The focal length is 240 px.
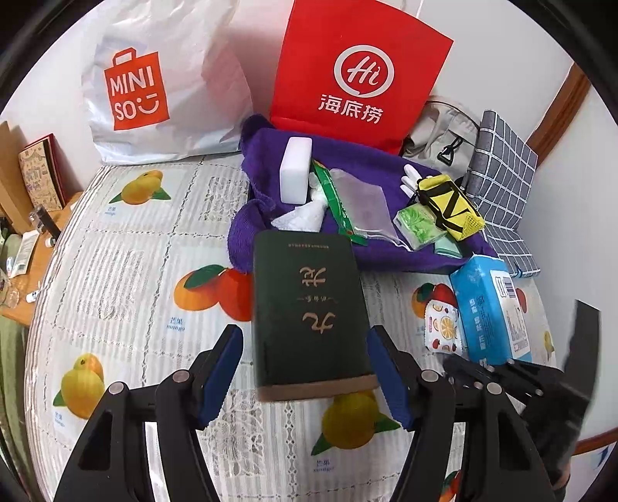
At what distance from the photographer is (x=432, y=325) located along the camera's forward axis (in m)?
0.235

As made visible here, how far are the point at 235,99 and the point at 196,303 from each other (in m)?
0.249

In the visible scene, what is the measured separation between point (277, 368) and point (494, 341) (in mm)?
235

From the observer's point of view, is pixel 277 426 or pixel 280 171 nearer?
pixel 277 426

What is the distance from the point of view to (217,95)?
0.203 meters

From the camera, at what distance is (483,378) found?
0.153 meters

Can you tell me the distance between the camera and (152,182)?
244 millimetres

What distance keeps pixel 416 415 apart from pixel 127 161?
1.301 ft

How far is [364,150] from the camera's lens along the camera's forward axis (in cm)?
33.4

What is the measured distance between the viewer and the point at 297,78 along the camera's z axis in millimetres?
243

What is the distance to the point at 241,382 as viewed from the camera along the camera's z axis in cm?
17.0

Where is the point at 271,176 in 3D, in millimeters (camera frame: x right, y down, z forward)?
(-43, -117, 285)

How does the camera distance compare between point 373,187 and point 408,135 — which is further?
point 408,135

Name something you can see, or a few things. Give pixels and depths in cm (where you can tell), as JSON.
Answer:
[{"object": "mesh pouch", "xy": [365, 204]}, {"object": "white sponge block", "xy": [295, 176], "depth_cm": 23.6}, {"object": "dark green box", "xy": [309, 313], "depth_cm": 14.8}, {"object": "yellow net bag", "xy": [450, 206]}, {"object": "purple towel", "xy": [390, 247]}]

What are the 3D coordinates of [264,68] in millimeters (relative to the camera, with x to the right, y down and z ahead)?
(-59, -290, 250)

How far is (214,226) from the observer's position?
9.29 inches

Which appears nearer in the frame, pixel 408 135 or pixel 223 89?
pixel 223 89

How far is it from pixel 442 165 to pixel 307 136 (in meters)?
0.253
